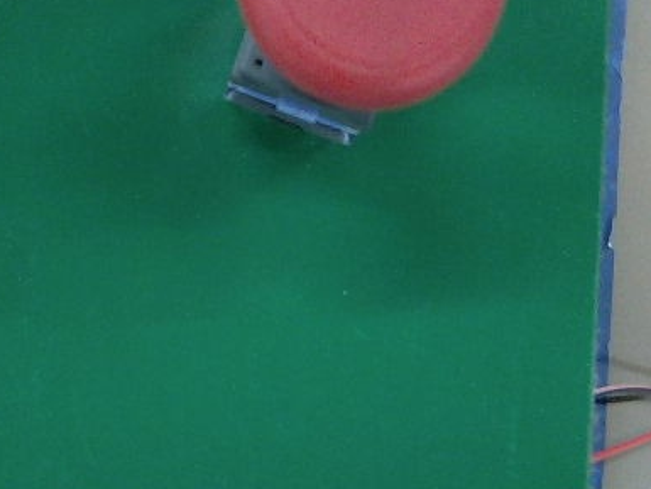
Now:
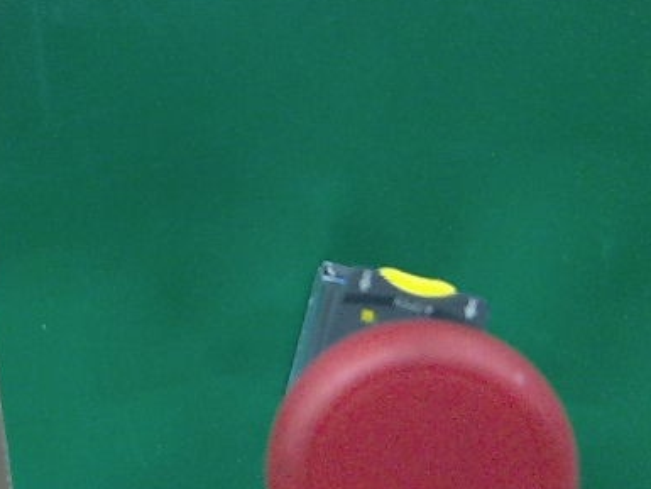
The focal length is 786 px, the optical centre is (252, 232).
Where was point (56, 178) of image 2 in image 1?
[38, 117]
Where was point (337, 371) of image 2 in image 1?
moved
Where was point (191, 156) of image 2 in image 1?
[169, 111]
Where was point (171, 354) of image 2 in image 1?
[131, 293]
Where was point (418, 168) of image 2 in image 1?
[373, 144]
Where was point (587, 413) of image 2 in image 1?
[495, 375]
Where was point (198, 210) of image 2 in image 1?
[170, 162]
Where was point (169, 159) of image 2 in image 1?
[148, 112]
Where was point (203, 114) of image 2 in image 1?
[184, 73]
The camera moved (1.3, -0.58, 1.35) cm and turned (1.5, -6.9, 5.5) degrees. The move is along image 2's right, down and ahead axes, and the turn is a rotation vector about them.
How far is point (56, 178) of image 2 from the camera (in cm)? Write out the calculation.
In image 1: (38, 117)
Lens distortion: small
With the camera's turn undone = (38, 117) rotated by (-1.5, 6.9, -5.5) degrees = (129, 157)
Parallax in x = 129 - 56 = 73 px
Pixels from centre = 129 - 252 = -123 px
Depth = (focal length * move right - pixels from centre * move ahead) / parallax = (786 * 1.3 - (-123) * 1.35) / 73 = (1021.8 - (-166.05)) / 73 = 1187.85 / 73 = 16.3 cm
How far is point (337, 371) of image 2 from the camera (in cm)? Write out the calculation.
In image 1: it moved, so can't triangulate
Depth by eye ≈ 12.8 cm
